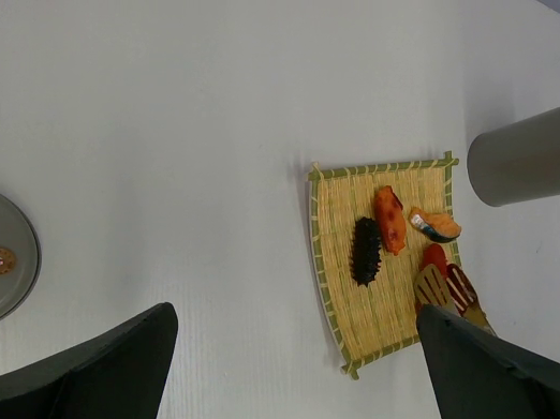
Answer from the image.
The depth of the food seen at x=387, y=206 is forty-six centimetres.
The lateral move that lines the hand up with the food seen at x=387, y=206 is nine centimetres right.
